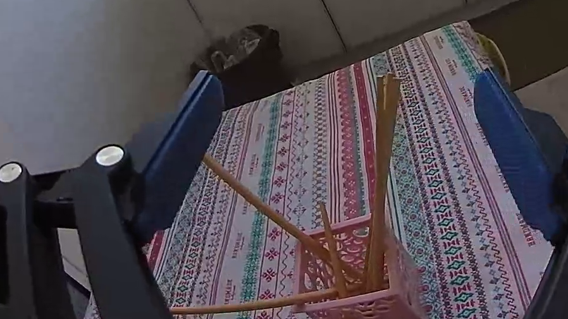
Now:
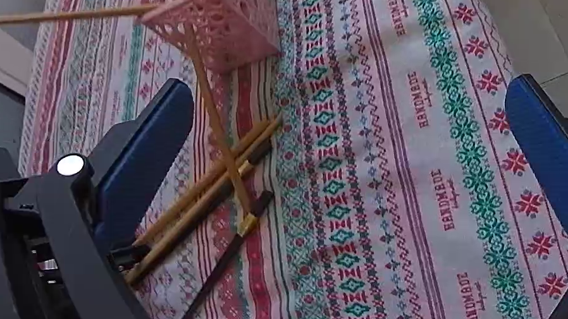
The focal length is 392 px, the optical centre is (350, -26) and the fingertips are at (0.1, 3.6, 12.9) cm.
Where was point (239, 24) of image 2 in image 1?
[400, 311]
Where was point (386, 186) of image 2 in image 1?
out of view
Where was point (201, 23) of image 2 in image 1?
[363, 312]
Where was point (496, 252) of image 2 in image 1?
out of view
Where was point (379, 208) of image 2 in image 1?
out of view
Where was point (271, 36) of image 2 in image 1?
[422, 313]
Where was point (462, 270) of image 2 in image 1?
out of view
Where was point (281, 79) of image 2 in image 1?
out of view
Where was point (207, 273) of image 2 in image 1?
out of view
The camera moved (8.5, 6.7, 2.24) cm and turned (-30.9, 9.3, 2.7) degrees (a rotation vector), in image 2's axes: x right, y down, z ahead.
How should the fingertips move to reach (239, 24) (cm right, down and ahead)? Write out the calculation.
Match in image 1: (400, 311)
Lens distortion: too large to triangulate
Depth ≈ 27.5 cm
Right of the camera ≈ -8.1 cm
Down from the camera ≈ 3.6 cm
Offset = (right, down, depth) - fingertips = (-8.1, 3.6, 27.5) - (0.1, 3.6, 12.9) = (-8.2, 0.0, 14.6) cm
Between the fingers? no
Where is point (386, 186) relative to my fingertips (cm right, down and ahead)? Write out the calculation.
Match in image 1: out of view, so can't triangulate
Depth ≈ 22.0 cm
Right of the camera ≈ 2.2 cm
Down from the camera ≈ 13.3 cm
Offset = (right, down, depth) - fingertips = (2.2, 13.3, 22.0) - (0.1, 3.6, 12.9) = (2.1, 9.7, 9.1) cm
Between the fingers? no
